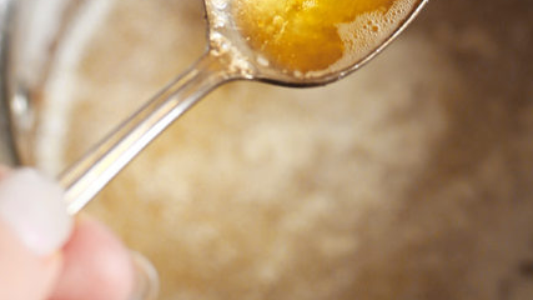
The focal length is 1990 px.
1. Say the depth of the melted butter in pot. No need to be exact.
37 centimeters.
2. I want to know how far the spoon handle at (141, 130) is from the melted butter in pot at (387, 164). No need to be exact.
8 centimeters.
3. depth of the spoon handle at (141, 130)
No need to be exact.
30 centimeters.
